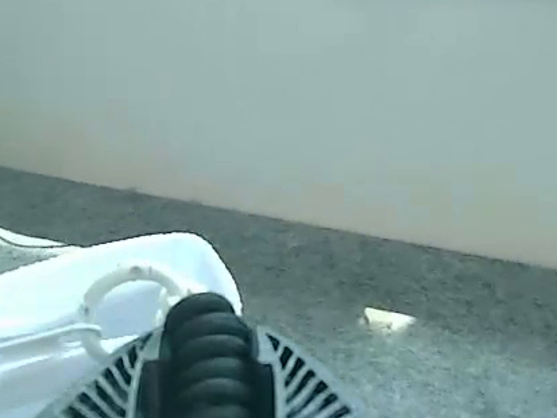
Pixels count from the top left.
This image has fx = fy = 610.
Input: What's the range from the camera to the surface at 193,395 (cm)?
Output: 10.9 centimeters
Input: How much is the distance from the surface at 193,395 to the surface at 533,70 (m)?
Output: 0.358 meters
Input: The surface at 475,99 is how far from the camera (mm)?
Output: 414 millimeters
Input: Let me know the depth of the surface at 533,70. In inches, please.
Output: 15.6 inches
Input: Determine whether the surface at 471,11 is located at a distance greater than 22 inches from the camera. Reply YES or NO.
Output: NO
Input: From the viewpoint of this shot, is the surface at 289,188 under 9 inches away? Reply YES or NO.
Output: NO
